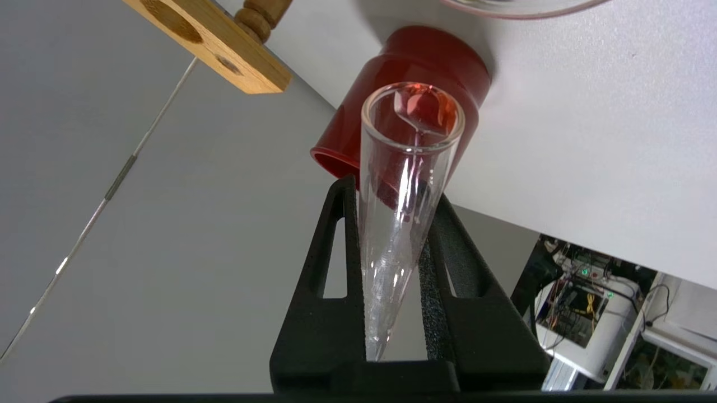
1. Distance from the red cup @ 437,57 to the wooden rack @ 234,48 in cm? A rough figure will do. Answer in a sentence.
That's roughly 11 cm.
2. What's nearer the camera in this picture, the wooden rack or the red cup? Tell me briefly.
Should be the wooden rack.
